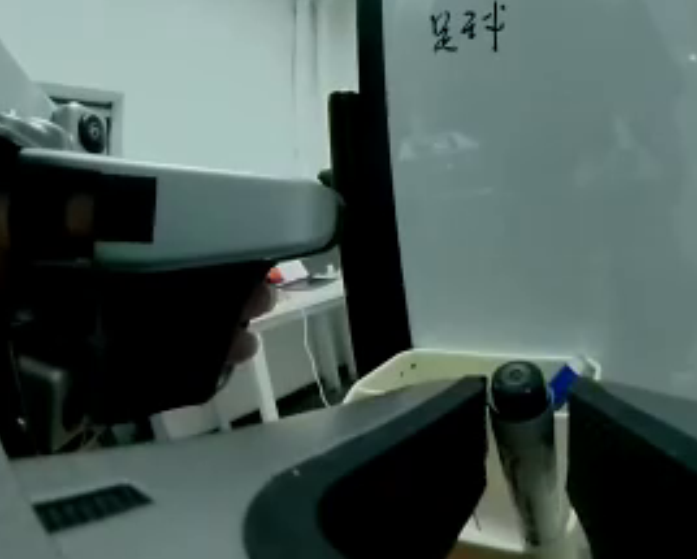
Operator: Can you tell how far the whiteboard marker near (521, 438) is from the camera? Report lengths in m. Number only.
Robot: 0.10
Operator: How far does the camera sit from the point at (266, 154)? Report lengths in m. Number only.
Robot: 2.54
Operator: Checking: how far is the point at (263, 115) from my camera right now? Report lengths in m. Number only.
Robot: 2.50
Operator: How far is the point at (302, 352) from me, looking through this camera? Report lengths in m. Number only.
Robot: 2.59
Operator: Depth reading at the point at (193, 71)? Report lengths in m. Number only.
Robot: 2.17
